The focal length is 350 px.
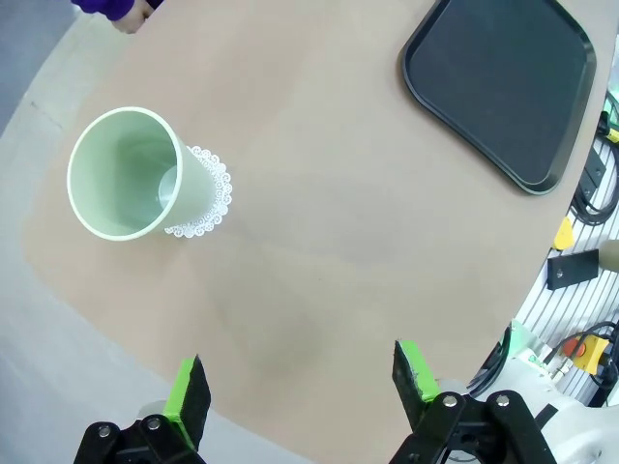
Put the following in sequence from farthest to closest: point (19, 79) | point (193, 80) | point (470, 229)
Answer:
point (19, 79), point (470, 229), point (193, 80)

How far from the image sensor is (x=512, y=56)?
371 millimetres

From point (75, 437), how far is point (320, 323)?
5.172 ft

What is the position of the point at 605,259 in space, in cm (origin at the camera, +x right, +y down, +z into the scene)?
(62.4, 4.1, 53.0)

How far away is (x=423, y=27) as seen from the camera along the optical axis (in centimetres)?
35.0

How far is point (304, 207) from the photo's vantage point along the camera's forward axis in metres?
0.364

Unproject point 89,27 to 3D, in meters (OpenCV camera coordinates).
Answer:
(-0.938, -0.929, 1.129)

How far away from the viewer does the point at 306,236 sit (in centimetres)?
36.5

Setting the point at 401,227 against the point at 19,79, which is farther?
the point at 19,79

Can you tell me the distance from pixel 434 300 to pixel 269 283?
18.8cm

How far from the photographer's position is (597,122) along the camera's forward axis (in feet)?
1.271

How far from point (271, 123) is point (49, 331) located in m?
1.396

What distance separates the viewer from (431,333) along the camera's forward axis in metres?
0.382

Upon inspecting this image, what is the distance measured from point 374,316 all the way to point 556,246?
420 millimetres

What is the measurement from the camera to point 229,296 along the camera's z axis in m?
0.362

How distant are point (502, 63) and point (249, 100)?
0.332 m

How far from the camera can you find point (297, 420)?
14.78 inches

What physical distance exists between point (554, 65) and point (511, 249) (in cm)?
29.4

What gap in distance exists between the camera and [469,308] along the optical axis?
0.383m

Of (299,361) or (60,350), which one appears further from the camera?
(60,350)

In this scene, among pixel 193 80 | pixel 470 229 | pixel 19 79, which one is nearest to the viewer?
pixel 193 80

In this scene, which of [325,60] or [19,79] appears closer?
[325,60]

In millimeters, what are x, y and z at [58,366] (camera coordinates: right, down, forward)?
(-1045, 543, 1168)
